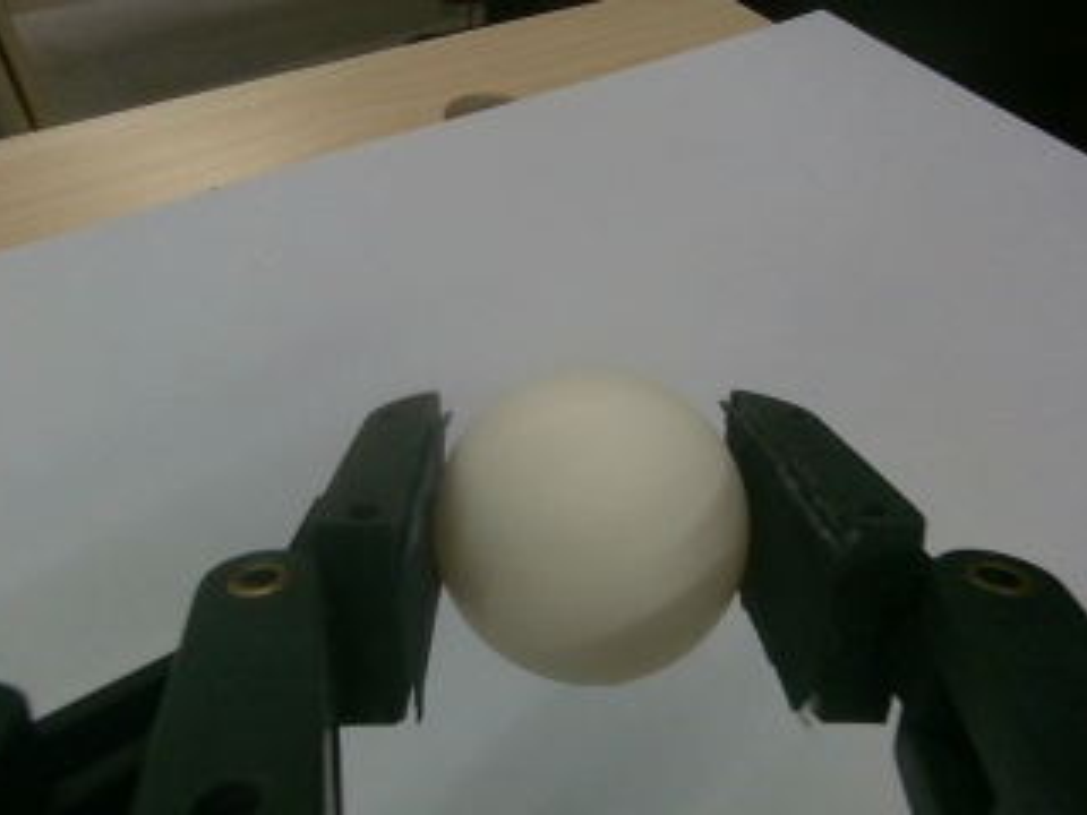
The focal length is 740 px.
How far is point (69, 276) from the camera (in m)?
0.248
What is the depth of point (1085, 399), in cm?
27.6
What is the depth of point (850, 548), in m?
0.067
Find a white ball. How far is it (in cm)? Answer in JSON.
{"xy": [589, 538], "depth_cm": 7.8}
